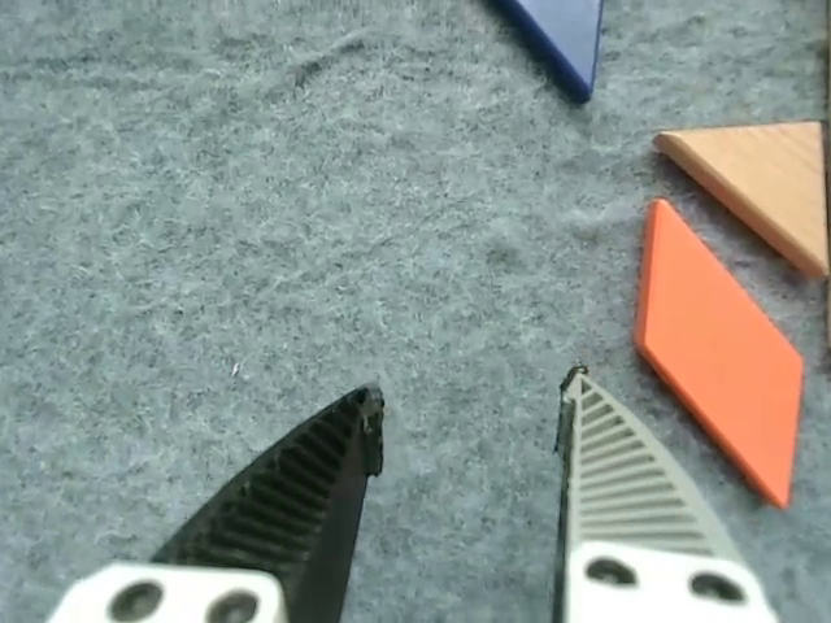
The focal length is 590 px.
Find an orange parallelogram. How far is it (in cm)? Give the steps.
Pixel: (717, 345)
Edge pixels: (675, 392), (765, 314)
Apparent span = √((765 - 675)² + (392 - 314)²) = 119 px
True span ≈ 2.6 cm
Depth = focal length × true span / apparent span = 590 × 2.6 / 119 = 12.9 cm
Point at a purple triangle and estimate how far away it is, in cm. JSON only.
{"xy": [561, 40], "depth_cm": 13.5}
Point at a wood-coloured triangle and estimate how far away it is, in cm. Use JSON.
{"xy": [766, 175], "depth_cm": 13.0}
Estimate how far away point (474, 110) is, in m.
0.146
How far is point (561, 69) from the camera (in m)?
0.137
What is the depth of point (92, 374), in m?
0.159
